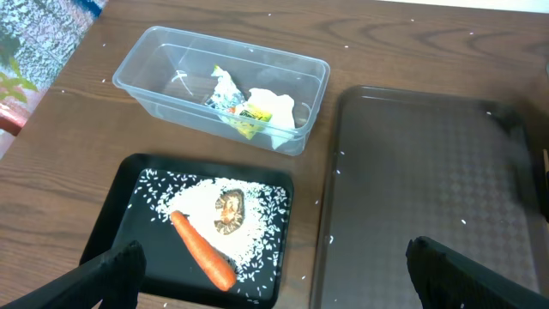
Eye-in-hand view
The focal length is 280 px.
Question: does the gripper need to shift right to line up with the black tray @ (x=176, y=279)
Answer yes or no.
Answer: no

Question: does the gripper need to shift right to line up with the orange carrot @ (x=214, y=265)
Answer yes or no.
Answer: no

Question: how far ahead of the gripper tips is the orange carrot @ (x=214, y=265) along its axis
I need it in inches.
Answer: 7.6 inches in the pointing direction.

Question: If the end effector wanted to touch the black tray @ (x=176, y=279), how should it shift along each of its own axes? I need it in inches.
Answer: Using the gripper's own axes, the move from the fingertips to the black tray @ (x=176, y=279) is 5.5 inches to the left, 9.9 inches down and 7.8 inches forward.

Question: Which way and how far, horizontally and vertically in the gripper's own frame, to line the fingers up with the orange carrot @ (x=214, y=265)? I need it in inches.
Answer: Move the gripper 3.2 inches to the left and 8.6 inches down.

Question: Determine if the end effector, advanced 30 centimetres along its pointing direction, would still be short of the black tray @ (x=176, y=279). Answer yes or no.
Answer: no

